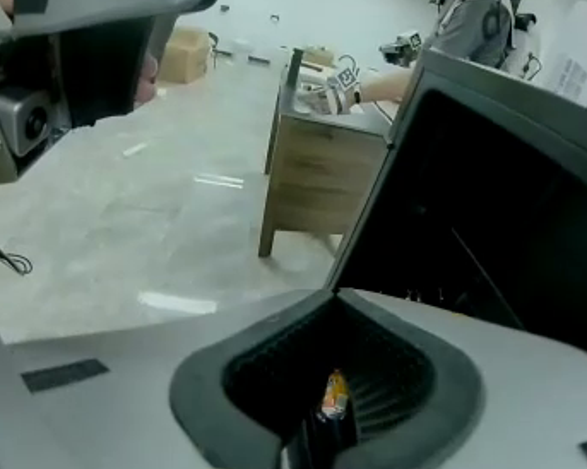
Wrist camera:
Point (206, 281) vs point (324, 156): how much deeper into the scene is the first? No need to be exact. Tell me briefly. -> by 0.3 meters
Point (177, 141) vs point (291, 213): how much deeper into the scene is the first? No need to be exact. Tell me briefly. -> by 0.8 meters
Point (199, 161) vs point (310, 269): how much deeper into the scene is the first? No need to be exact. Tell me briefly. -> by 0.5 meters
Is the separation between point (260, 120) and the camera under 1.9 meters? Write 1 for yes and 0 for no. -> 0
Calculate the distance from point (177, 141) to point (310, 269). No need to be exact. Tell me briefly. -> approx 1.5 meters
